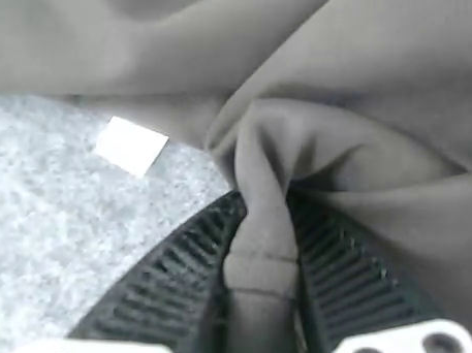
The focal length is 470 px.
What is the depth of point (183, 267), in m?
0.096
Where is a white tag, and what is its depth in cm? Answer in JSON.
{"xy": [131, 146], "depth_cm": 12.3}
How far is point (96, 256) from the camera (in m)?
0.127
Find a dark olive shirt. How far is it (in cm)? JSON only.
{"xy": [406, 78], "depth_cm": 11.9}
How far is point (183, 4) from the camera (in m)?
0.118
